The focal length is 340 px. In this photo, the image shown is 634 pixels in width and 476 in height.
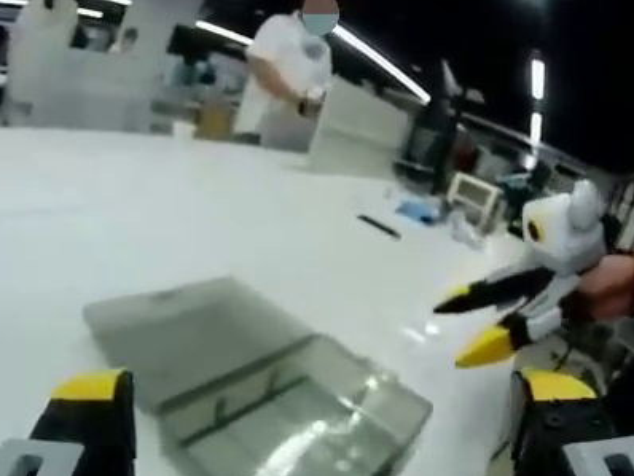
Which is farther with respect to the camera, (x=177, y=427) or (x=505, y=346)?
(x=505, y=346)

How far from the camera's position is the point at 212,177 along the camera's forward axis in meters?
0.780

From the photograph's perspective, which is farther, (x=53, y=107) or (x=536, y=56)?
(x=536, y=56)

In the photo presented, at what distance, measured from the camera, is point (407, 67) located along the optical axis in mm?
4754

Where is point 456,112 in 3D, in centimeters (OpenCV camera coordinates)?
(91.8, -82.5, 198.8)

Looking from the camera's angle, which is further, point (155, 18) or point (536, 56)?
point (155, 18)

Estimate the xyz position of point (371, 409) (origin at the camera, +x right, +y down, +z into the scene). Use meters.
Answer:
(0.046, 0.146, 0.258)

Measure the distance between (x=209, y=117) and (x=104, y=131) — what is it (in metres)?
3.317

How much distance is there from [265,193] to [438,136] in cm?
161.6

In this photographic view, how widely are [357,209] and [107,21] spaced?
4.789 m

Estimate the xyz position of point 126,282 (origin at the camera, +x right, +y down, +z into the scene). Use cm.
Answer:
(-20.1, 4.8, 31.6)

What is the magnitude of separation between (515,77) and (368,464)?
5331 millimetres

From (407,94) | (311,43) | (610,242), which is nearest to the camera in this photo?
(610,242)

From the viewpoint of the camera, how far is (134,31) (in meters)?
3.498

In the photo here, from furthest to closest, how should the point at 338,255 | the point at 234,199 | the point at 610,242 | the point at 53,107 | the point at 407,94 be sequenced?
the point at 407,94
the point at 53,107
the point at 234,199
the point at 338,255
the point at 610,242

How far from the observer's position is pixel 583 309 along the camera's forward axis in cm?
25.0

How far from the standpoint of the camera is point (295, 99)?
150.7 cm

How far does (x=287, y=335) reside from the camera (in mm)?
296

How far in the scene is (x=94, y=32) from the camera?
3.232 m

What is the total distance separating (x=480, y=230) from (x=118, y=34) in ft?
16.126

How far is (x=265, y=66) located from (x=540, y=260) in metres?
1.523

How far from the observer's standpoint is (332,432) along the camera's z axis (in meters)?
0.234

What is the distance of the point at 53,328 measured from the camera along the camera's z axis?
0.216 metres
